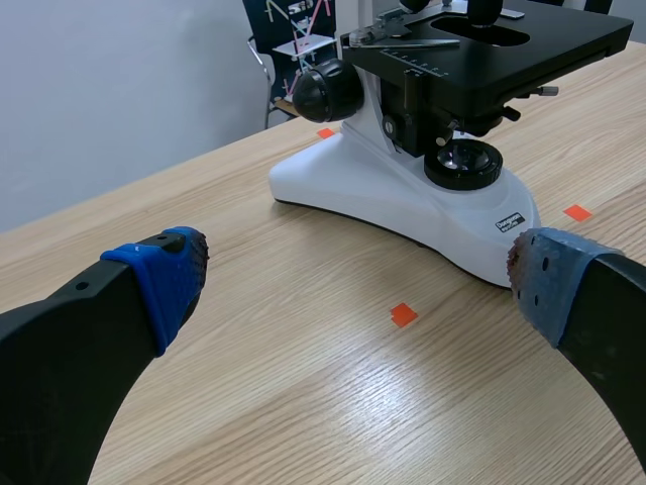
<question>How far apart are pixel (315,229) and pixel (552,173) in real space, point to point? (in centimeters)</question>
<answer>About 27.3 centimeters</answer>
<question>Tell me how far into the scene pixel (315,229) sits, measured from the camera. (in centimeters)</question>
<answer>About 42.4 centimeters</answer>
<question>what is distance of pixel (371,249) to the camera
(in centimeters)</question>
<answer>About 39.3 centimeters</answer>
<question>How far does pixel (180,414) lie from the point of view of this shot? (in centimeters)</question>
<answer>About 29.6 centimeters</answer>
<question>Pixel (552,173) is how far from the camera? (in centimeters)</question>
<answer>About 44.1 centimeters</answer>
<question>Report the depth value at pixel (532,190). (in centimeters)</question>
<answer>About 42.4 centimeters</answer>
